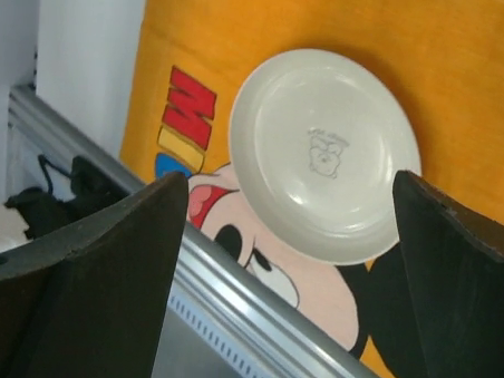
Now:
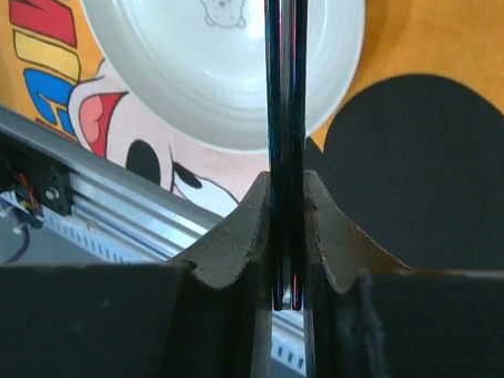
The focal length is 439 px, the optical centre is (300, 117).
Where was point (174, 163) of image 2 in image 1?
[254, 248]
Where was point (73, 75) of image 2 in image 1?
[195, 167]
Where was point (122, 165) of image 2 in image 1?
[211, 238]
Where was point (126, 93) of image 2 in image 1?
[235, 191]
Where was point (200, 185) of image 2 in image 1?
[270, 269]
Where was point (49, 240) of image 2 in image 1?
hidden
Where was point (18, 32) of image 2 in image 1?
[164, 128]
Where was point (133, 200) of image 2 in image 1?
[210, 265]
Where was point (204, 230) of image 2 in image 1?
[261, 302]
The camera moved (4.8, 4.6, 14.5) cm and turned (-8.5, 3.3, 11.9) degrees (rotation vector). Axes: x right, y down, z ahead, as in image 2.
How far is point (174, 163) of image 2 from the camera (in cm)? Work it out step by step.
In image 1: (254, 248)
Lens distortion: small
With the camera's turn undone = (254, 248) rotated by (8.5, -3.3, -11.9) degrees = (251, 190)
Parallax in x = 251 - 174 = 77 px
Pixels from centre = 251 - 300 = -49 px
Depth = (focal length · move right - pixels from centre · move ahead) / parallax = (439 · 4.8 - (-49) · 14.5) / 77 = (2107.2 - (-710.5)) / 77 = 2817.7 / 77 = 36.6 cm
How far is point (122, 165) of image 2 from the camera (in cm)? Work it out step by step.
In image 1: (211, 238)
Lens distortion: small
With the camera's turn undone = (211, 238) rotated by (8.5, -3.3, -11.9) degrees = (208, 189)
Parallax in x = 208 - 122 = 86 px
Pixels from centre = 208 - 300 = -92 px
Depth = (focal length · move right - pixels from centre · move ahead) / parallax = (439 · 4.8 - (-92) · 14.5) / 86 = (2107.2 - (-1334)) / 86 = 3441.2 / 86 = 40.0 cm
